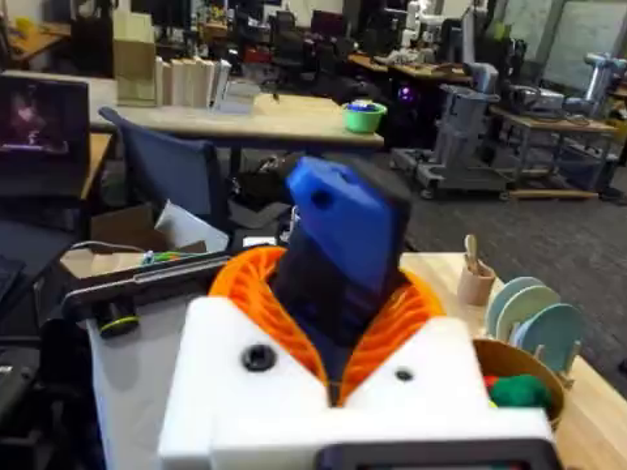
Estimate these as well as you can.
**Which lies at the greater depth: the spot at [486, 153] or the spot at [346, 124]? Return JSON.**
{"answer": "spot at [486, 153]"}

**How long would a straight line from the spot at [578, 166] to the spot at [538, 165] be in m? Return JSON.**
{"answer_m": 0.37}

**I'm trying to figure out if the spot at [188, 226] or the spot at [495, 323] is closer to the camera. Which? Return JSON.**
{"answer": "spot at [495, 323]"}

